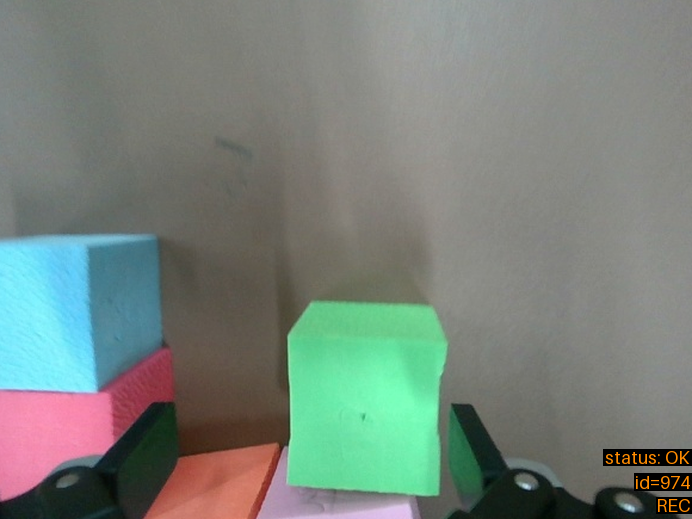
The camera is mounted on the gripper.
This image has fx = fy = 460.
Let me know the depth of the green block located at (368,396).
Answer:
Around 155 millimeters
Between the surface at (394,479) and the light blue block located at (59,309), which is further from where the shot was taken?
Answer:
The light blue block located at (59,309)
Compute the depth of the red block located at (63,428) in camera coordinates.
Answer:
Around 189 millimeters
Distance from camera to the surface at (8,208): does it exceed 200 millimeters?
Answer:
Yes
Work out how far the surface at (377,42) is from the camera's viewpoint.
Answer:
Around 215 millimeters
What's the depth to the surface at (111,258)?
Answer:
Around 196 millimeters
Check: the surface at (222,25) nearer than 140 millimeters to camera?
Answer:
No
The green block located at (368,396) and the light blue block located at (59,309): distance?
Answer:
Around 127 millimeters
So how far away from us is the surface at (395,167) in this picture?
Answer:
Around 221 millimeters
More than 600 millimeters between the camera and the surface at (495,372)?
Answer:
No
